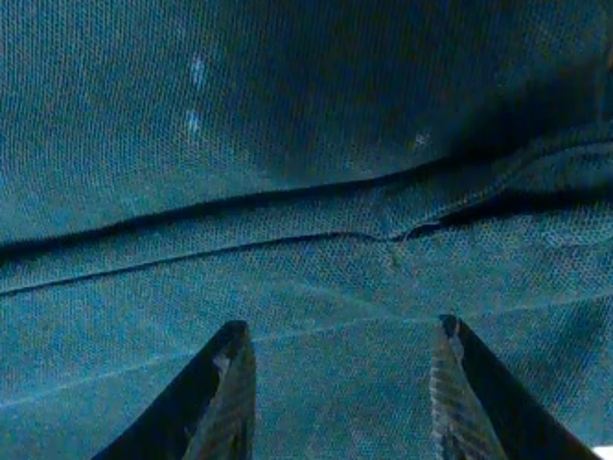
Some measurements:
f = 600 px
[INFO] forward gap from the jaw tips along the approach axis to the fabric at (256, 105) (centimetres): 5.0
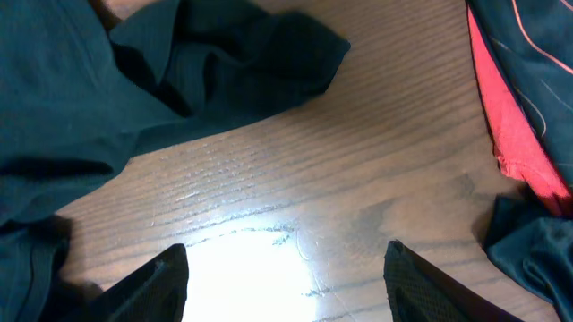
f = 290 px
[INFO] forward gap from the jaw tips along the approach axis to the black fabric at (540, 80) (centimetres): 11.3
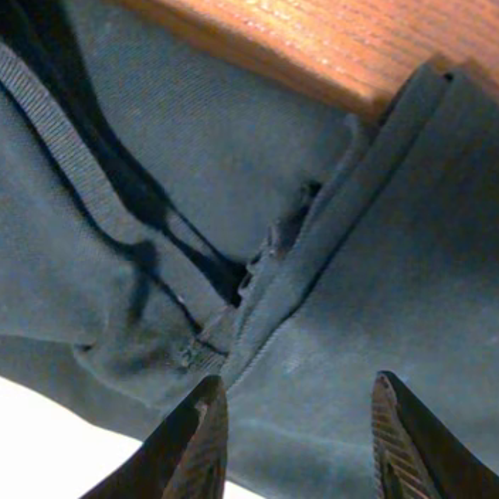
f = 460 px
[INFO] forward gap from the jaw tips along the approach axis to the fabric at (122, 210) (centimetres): 5.7
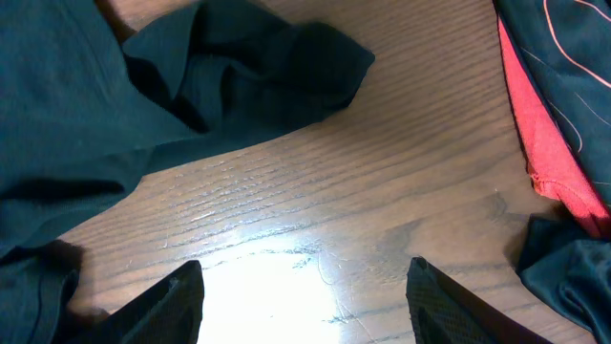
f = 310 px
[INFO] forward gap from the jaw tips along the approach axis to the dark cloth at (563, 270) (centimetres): 8.0
